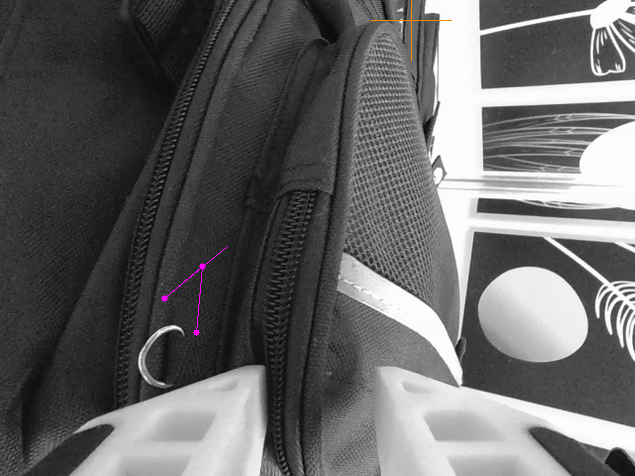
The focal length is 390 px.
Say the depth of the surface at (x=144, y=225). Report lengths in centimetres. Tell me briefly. Estimated at 10.4cm.
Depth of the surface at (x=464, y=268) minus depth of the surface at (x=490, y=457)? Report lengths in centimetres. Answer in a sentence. The surface at (x=464, y=268) is 73.9cm farther back.
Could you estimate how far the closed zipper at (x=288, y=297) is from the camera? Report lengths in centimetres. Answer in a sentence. I'd say 9.3cm.
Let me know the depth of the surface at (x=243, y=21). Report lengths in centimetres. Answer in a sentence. I'd estimate 11.2cm.
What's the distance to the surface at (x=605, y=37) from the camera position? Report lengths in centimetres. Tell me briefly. Roughly 46.6cm.
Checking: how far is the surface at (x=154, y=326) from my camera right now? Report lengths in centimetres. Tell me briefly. Close to 10.0cm.
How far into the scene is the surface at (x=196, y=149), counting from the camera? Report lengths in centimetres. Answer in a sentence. The surface at (x=196, y=149) sits about 10.5cm away.
